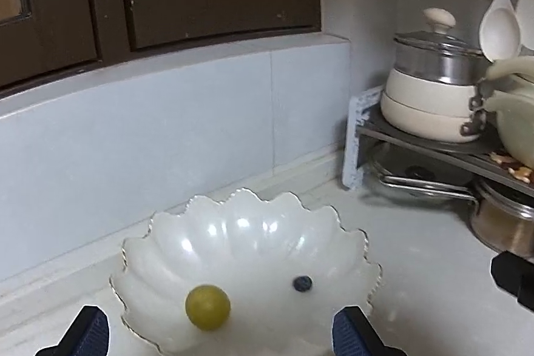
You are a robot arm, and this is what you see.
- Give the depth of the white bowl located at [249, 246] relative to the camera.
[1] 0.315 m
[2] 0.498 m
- [2] 0.498 m
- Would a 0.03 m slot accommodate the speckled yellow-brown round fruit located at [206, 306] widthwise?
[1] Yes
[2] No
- [2] No
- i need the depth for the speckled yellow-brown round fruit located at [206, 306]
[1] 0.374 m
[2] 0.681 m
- [1] 0.374 m
